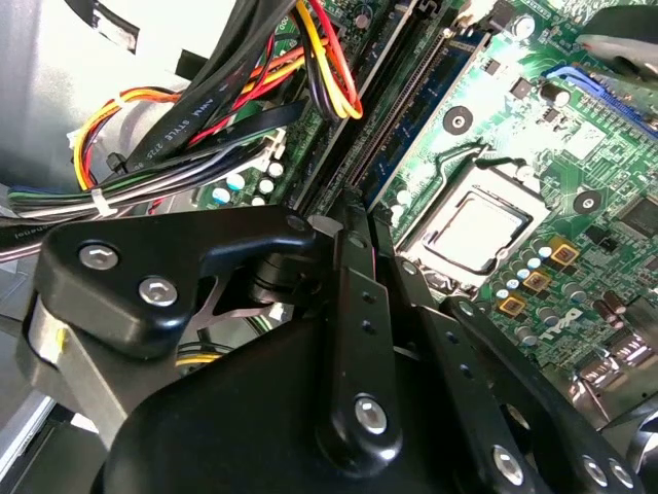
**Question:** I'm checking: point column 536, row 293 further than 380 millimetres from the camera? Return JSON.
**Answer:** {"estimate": false}

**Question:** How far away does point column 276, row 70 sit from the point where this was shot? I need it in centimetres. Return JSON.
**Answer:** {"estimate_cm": 11.4}

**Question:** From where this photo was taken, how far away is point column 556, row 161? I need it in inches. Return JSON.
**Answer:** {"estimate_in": 6.8}

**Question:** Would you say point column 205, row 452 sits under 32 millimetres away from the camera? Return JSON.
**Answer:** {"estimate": false}

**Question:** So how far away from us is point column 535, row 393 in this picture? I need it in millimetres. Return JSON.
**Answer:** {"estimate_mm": 95}

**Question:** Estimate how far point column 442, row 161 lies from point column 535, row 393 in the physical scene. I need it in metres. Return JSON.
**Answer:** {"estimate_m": 0.105}

